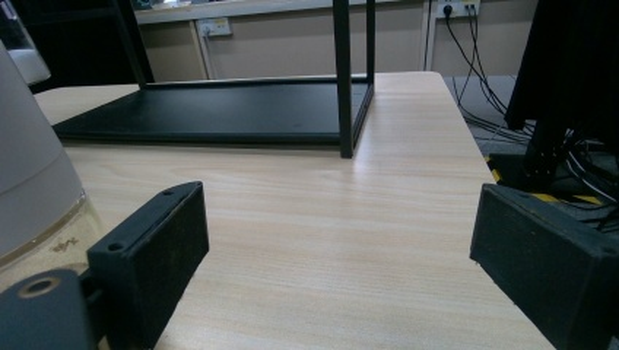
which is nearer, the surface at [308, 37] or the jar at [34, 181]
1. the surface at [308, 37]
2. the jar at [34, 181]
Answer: 2.
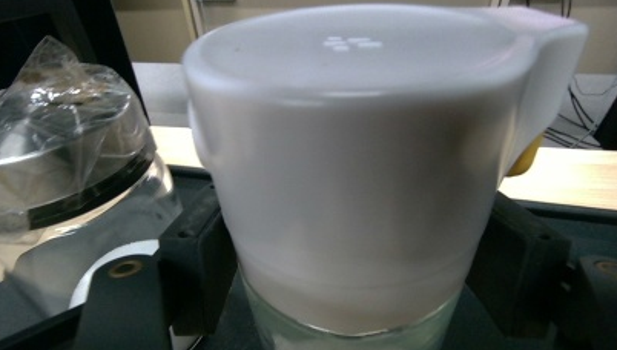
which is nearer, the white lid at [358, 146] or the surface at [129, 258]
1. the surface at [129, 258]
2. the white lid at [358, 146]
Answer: 2.
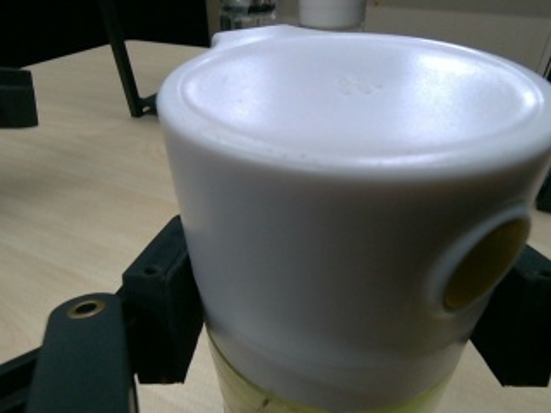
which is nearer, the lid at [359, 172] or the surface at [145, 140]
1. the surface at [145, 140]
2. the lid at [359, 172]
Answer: 2.
